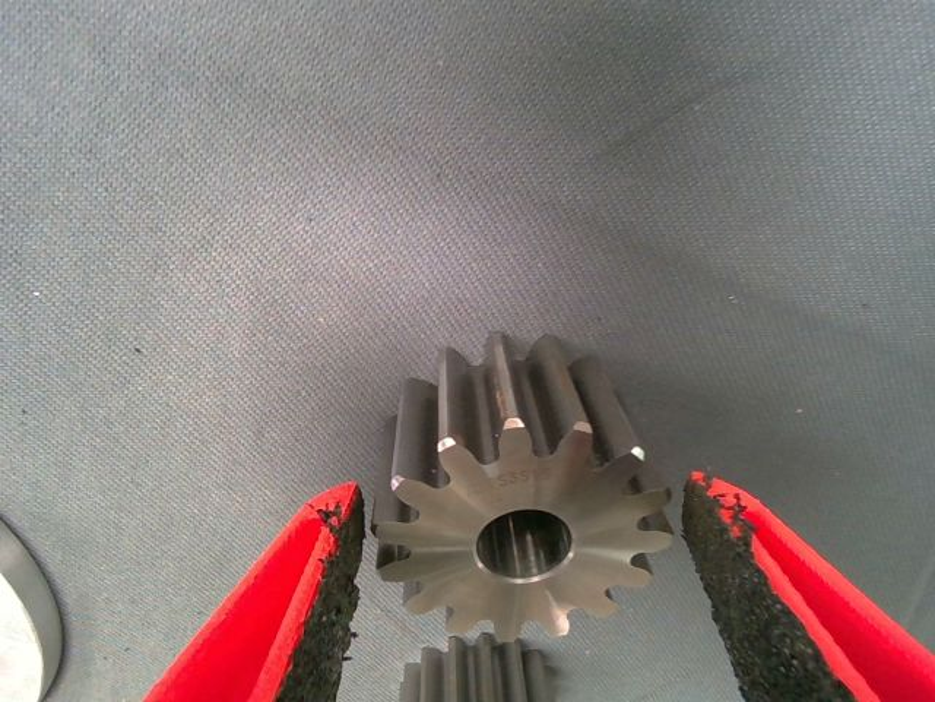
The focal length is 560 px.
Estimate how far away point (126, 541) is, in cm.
12.1
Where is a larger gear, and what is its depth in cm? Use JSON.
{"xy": [520, 496], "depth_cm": 8.2}
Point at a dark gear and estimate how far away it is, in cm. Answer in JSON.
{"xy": [476, 676], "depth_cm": 13.6}
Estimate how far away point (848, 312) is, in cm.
10.5
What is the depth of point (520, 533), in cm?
9.4
